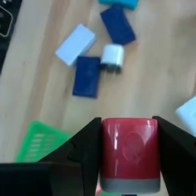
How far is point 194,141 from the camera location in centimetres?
6.9

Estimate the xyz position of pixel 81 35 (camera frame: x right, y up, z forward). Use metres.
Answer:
(-0.024, 0.096, 0.276)

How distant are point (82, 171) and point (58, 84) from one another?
0.24 meters

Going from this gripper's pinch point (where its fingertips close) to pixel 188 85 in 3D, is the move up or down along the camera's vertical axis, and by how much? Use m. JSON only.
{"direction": "up", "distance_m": 0.035}

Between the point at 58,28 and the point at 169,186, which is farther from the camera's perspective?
the point at 58,28

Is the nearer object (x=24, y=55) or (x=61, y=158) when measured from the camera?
(x=61, y=158)

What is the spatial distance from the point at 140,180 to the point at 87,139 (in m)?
0.03

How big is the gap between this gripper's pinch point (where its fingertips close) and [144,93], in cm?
15.3

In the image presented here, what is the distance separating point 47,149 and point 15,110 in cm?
9.2

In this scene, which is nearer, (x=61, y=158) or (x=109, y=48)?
(x=61, y=158)

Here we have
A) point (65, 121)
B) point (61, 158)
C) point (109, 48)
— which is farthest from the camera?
point (65, 121)

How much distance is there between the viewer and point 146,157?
81 mm

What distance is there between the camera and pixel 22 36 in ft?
1.08

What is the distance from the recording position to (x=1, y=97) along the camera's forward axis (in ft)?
1.06

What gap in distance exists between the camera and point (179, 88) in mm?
237

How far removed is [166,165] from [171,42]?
0.708 ft

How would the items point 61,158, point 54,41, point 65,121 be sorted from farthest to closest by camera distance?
point 54,41 → point 65,121 → point 61,158

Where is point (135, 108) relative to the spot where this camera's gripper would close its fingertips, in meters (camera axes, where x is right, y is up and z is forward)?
(0.034, 0.003, 0.144)

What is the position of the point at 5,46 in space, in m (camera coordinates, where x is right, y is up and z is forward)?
(-0.164, 0.093, 0.333)

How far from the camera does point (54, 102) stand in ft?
0.96

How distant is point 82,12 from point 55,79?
12.0 centimetres

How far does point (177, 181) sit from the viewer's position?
7.0 centimetres

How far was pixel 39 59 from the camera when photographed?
12.23 inches

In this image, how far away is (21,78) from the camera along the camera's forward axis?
316 mm

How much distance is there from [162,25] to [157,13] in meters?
0.02

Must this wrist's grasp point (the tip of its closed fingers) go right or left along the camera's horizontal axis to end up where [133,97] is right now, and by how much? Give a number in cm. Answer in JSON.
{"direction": "right", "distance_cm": 3.0}

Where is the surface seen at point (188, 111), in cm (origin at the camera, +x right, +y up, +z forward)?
(11.4, -1.7, 21.4)
